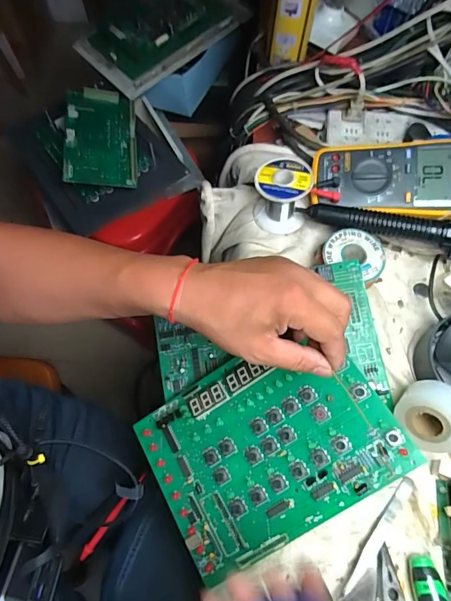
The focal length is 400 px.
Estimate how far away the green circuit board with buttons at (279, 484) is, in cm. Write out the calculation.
Endpoints: (167, 504), (371, 387)
Physical size ~ 21.4 cm
Size in the image = sqrt((371 - 167)**2 + (504 - 387)**2) = 235 px
Depth = focal length * physical size / size in the image = 400 * 21.4 / 235 = 36.4 cm
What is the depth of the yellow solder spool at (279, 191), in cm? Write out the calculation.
Endpoints: (282, 157), (282, 234)
Physical size ~ 9.3 cm
Size in the image = 234 - 157 = 77 px
Depth = focal length * physical size / size in the image = 400 * 9.3 / 77 = 48.3 cm
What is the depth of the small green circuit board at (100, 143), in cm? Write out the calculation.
Endpoints: (100, 88), (100, 186)
Physical size ~ 17.0 cm
Size in the image = 186 - 88 = 98 px
Depth = focal length * physical size / size in the image = 400 * 17.0 / 98 = 69.4 cm
